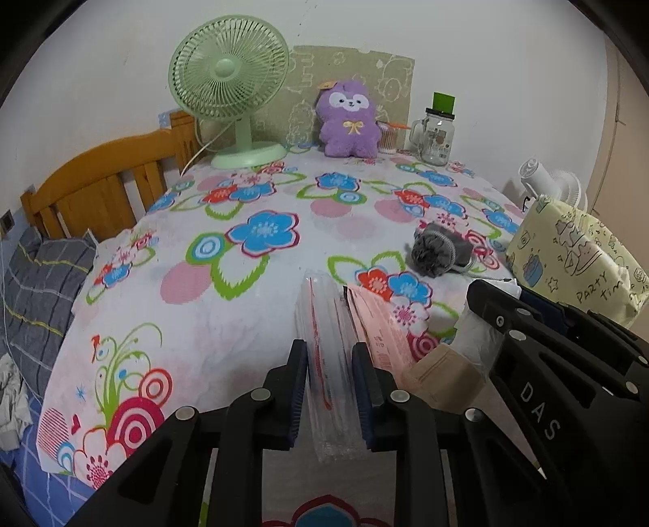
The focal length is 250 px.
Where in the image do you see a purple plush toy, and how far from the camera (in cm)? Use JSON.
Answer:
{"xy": [349, 120], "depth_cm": 46.1}

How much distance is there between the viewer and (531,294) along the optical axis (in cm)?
10.8

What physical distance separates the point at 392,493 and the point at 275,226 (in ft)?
0.919

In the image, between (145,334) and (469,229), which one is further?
(469,229)

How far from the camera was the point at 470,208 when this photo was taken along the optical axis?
357 mm

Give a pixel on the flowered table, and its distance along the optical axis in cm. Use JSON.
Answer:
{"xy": [243, 292], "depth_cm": 20.9}

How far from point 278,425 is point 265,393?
0.044ft

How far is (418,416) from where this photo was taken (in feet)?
0.211

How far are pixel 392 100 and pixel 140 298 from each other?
27.87 inches

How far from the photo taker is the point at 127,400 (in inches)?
4.91

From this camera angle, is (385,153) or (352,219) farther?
(385,153)

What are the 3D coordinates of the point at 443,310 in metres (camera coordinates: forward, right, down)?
(0.200, 0.101, 0.024)

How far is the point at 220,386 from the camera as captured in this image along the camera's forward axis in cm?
14.6

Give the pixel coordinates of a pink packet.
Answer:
(377,324)

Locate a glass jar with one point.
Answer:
(436, 136)

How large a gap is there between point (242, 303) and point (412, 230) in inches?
8.38

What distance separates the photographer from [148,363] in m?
0.150

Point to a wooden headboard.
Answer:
(102, 191)

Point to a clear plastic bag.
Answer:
(325, 324)

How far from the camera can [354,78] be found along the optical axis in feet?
1.576

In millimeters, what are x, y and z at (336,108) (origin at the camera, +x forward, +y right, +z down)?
(459, 20, -390)

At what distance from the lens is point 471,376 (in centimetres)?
10.5

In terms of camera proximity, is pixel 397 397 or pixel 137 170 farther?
pixel 137 170
